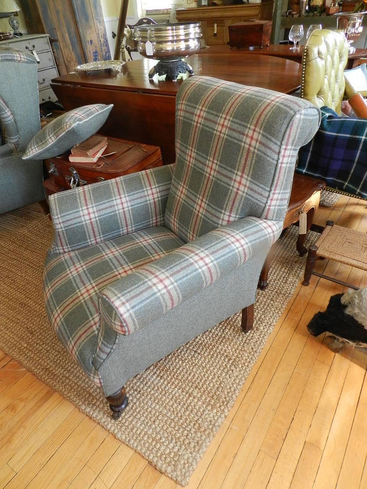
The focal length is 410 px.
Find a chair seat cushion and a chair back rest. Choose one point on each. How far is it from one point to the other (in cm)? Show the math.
Chair seat cushion: at (90, 280), depth: about 146.6 cm
Chair back rest: at (234, 154), depth: about 141.8 cm
Gap in the image plane: about 66.8 cm
Depth gap = 146.6 - 141.8 = 4.8 cm
Distance = sqrt(gap in the image plane^2 + depth gap^2) = sqrt(66.8^2 + 4.8^2) = 67.0 cm
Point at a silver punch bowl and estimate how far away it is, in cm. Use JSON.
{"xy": [169, 46], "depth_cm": 198.6}
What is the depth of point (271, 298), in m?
1.924
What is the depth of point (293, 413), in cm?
151.2
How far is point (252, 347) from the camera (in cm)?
172.8
